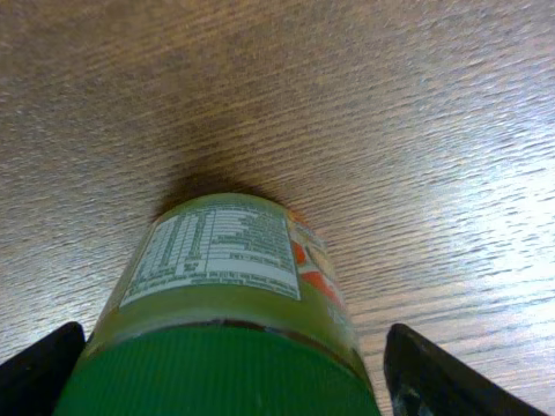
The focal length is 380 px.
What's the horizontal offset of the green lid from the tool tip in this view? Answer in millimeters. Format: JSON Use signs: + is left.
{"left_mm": 6}
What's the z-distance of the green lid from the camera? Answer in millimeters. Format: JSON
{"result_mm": 59}
